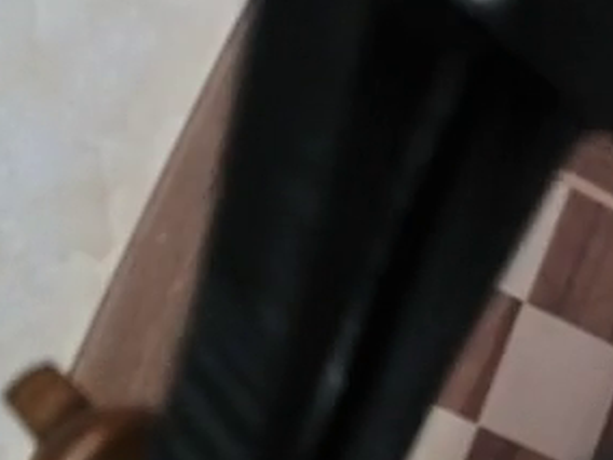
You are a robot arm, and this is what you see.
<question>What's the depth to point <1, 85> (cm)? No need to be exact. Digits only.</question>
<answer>25</answer>
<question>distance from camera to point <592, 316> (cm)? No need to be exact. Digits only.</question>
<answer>25</answer>
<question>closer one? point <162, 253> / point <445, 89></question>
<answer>point <445, 89></answer>
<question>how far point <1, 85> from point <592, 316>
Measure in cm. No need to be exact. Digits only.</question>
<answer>15</answer>
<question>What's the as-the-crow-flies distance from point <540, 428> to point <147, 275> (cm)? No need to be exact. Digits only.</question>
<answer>9</answer>
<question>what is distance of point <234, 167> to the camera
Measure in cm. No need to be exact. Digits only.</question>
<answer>8</answer>
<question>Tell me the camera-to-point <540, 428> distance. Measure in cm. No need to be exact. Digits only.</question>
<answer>24</answer>
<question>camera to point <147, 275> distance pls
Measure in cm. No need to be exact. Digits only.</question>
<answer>23</answer>
